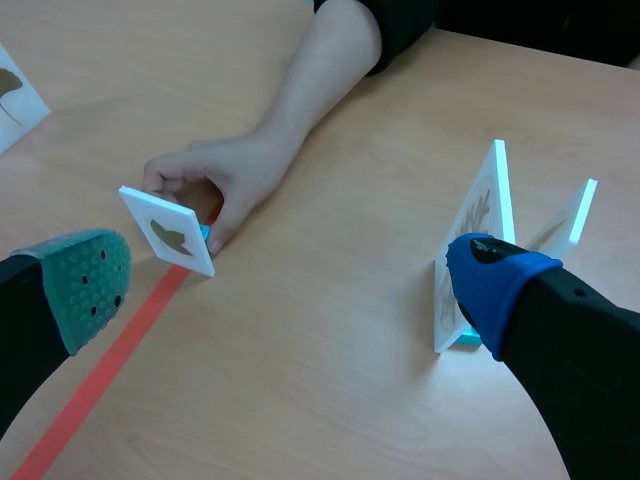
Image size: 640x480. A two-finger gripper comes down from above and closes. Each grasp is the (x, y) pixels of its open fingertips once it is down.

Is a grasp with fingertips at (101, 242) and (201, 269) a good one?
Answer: No

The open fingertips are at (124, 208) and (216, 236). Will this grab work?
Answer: Yes

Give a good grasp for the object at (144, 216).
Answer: [[121, 212], [218, 232]]

